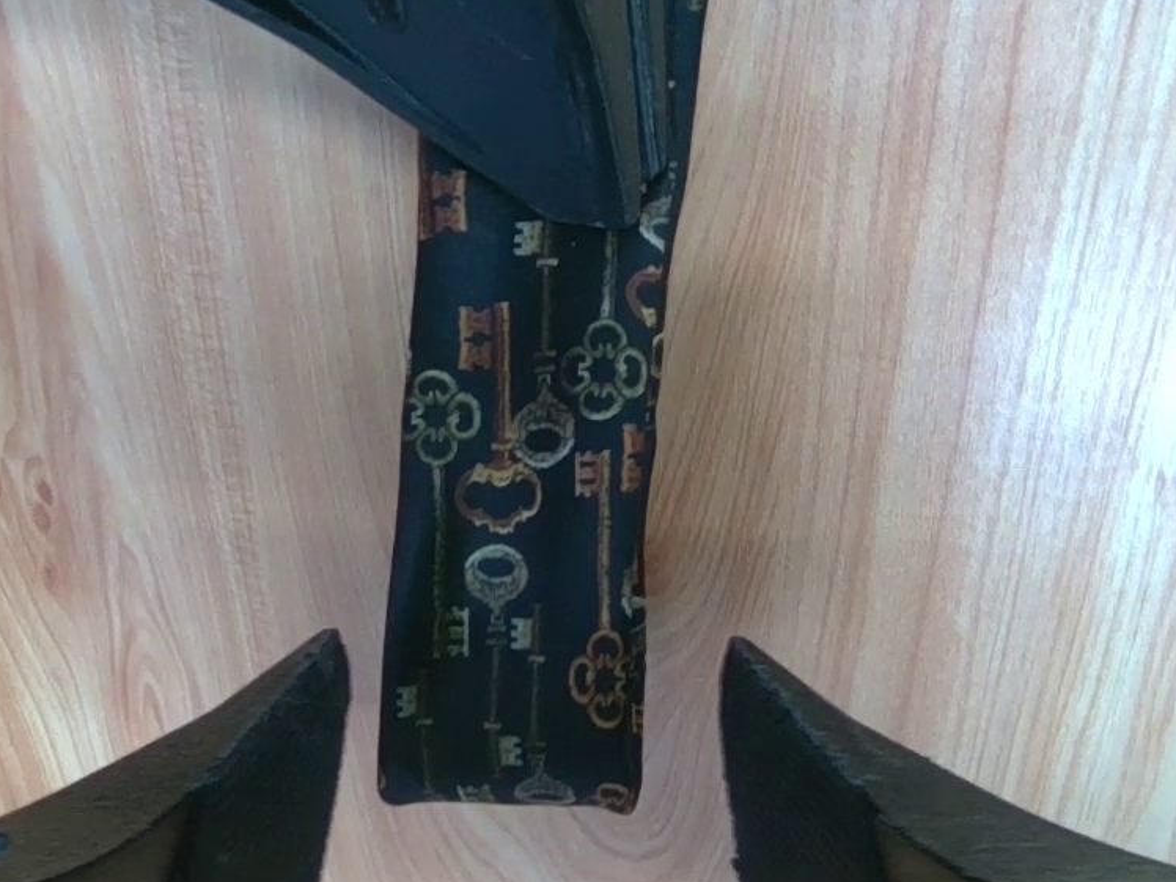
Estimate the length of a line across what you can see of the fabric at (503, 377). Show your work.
Physical span ≈ 3.3 cm
Edges: (409, 369), (655, 390)
Span in the image = √((655 − 409)² + (390 − 369)²) = 247 px
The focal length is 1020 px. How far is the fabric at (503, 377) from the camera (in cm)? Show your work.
Distance = focal length × physical span / span in the image = 1020 × 3.3 / 247 = 13.6 cm
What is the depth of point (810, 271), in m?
0.140
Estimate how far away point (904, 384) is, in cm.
14.3
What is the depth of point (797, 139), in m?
0.134
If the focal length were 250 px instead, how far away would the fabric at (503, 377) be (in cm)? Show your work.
Distance = focal length × physical span / span in the image = 250 × 3.3 / 247 = 3.3 cm
